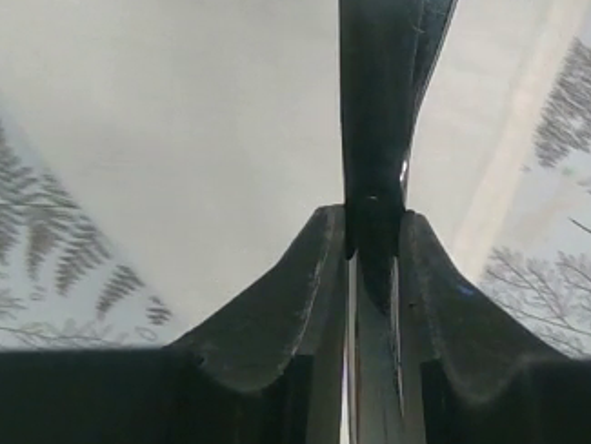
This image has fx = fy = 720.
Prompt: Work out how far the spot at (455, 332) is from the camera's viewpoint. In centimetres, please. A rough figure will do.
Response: Roughly 8cm from the viewpoint.

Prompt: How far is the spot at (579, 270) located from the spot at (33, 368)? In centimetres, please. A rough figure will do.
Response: Somewhere around 28cm.

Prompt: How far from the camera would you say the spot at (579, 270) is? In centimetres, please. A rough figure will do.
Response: Around 29cm.

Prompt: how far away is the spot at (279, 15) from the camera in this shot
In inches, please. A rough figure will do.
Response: The camera is 10in from the spot at (279, 15).

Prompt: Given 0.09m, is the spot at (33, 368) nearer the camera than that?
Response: Yes.

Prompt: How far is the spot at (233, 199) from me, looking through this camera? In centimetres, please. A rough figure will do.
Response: Around 28cm.

